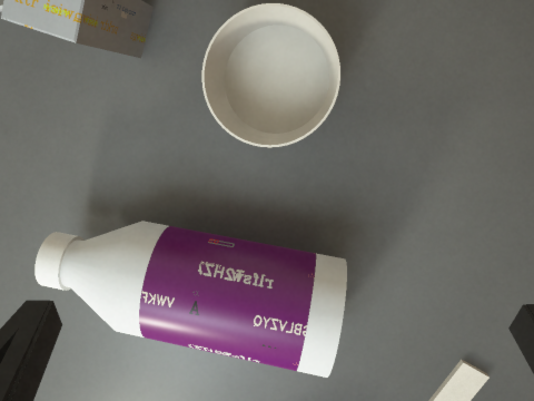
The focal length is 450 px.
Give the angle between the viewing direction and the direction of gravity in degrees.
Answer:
14
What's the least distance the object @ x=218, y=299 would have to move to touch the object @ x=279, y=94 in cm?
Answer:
5.1
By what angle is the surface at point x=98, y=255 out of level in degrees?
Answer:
49
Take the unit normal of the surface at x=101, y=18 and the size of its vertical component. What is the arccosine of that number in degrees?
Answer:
90
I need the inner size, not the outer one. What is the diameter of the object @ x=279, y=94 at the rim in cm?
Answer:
6.1
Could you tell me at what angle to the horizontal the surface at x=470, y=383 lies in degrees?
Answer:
0
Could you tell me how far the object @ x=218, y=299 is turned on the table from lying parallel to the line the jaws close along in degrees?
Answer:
8
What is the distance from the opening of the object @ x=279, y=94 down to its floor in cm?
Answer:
3.4
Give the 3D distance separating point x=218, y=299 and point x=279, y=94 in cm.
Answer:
10.9
